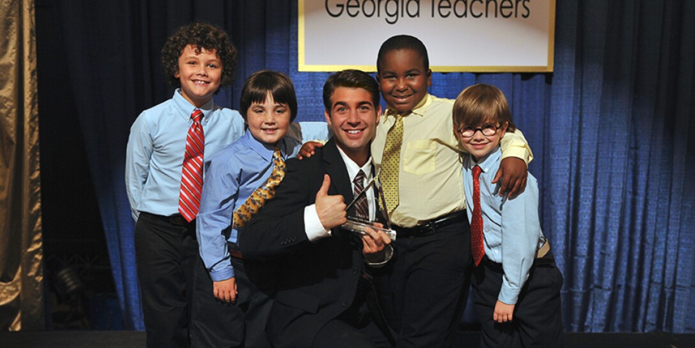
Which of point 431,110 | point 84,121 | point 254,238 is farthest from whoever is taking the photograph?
point 84,121

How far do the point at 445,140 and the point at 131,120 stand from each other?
5.50 feet

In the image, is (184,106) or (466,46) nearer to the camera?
(184,106)

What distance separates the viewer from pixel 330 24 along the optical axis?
116 inches

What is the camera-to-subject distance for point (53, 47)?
3.15m

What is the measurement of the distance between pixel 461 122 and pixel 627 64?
150 centimetres

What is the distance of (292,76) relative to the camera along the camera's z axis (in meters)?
2.95

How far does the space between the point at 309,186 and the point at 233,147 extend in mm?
364

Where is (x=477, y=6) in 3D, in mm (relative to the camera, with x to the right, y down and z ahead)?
(650, -841, 2951)

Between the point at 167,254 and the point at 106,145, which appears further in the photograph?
the point at 106,145

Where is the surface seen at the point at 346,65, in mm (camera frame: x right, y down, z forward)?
(-7, -541, 2949)

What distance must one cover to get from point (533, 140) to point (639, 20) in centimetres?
80

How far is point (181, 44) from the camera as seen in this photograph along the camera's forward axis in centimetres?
221

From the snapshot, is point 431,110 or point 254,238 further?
point 431,110

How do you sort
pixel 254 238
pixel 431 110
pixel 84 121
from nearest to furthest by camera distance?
pixel 254 238 → pixel 431 110 → pixel 84 121

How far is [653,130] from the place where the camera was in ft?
10.0

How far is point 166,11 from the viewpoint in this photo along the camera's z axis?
2.92 m

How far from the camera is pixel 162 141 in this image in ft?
7.25

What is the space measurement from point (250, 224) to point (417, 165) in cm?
68

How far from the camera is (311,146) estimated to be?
6.12 ft

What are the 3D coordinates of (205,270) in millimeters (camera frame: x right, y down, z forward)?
(-480, 326, 1991)

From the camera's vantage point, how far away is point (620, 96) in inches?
119

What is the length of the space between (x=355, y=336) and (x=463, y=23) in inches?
73.4
